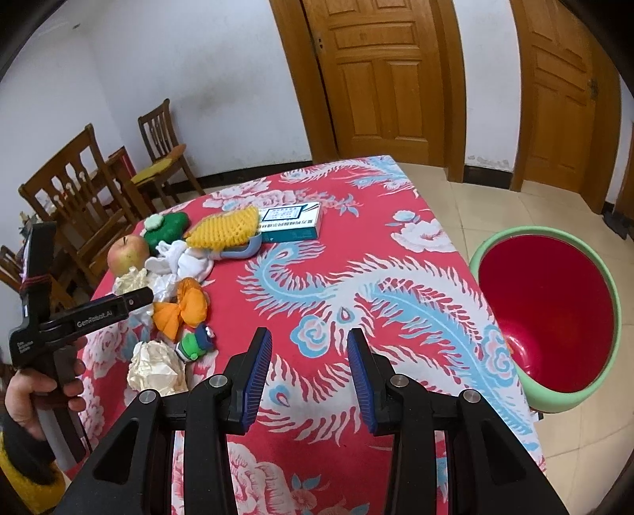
range to the spot at pixel column 319, row 84 - 49.8 inches
distance from camera to the spot at pixel column 424, row 80 - 40.4 inches
Euclidean the spot at pixel column 424, row 80–the spot at pixel column 319, row 84 - 26.8 inches
the spot at pixel column 386, row 336 z distance from camera - 6.9 inches
the spot at pixel column 466, row 146 depth from viewpoint - 42.2 inches
lens-to-spot at pixel column 160, row 188 distance - 55.8 inches
viewer distance to the spot at pixel column 229, row 308 - 9.0 inches
